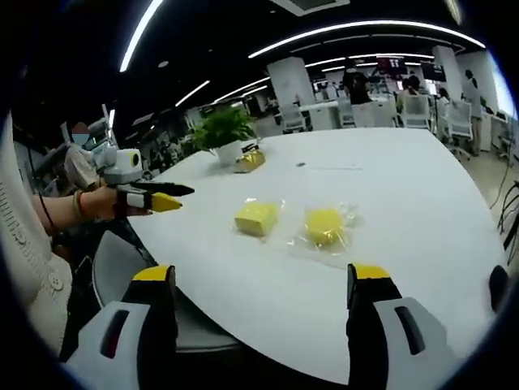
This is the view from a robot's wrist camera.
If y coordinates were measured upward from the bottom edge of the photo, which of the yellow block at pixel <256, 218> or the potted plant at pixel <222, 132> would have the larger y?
The potted plant
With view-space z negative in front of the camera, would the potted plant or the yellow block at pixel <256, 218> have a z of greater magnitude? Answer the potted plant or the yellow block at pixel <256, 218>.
The potted plant
